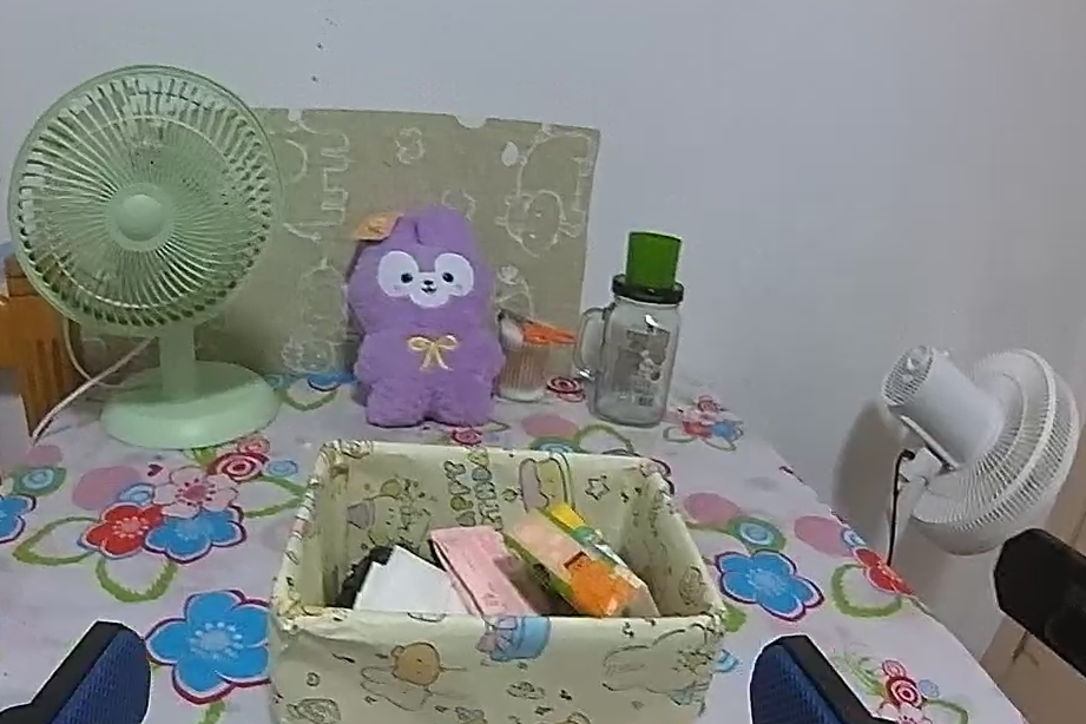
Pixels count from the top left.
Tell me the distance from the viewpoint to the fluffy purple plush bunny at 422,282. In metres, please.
about 0.670 metres
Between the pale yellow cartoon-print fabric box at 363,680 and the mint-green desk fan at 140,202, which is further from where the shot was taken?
the mint-green desk fan
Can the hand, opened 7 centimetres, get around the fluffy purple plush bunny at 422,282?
no
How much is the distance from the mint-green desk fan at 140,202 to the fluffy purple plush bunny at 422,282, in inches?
about 11.1 inches
